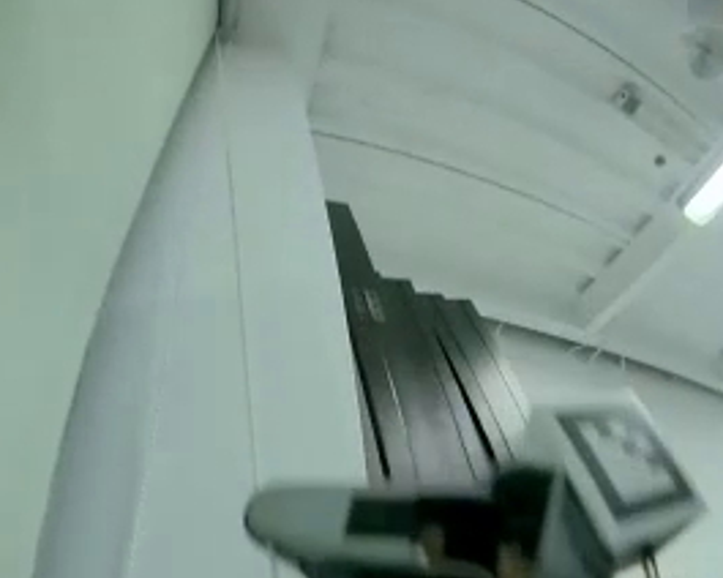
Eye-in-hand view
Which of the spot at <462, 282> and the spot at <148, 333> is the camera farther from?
The spot at <462, 282>

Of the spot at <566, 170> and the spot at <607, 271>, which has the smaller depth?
The spot at <566, 170>

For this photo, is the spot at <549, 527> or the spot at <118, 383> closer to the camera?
The spot at <549, 527>

